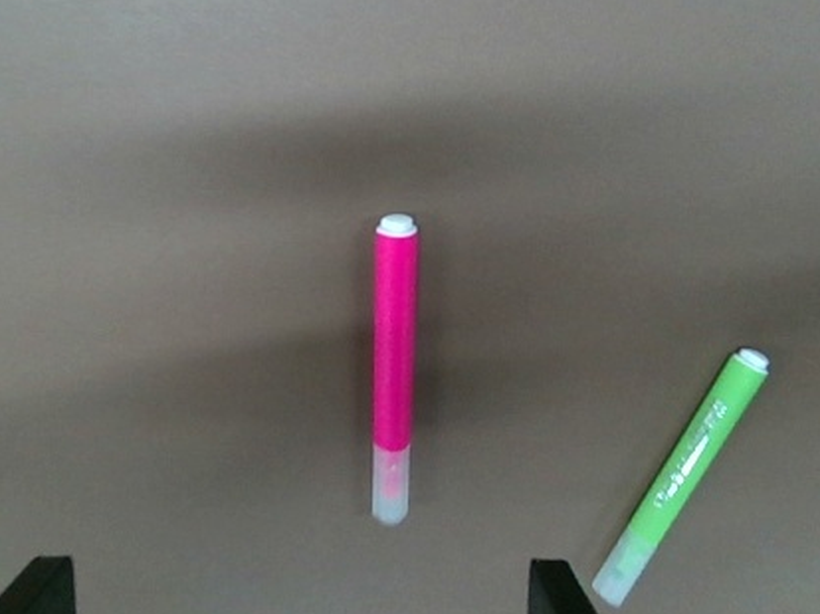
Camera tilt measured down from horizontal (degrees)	67°
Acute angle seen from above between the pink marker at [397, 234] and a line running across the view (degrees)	88°
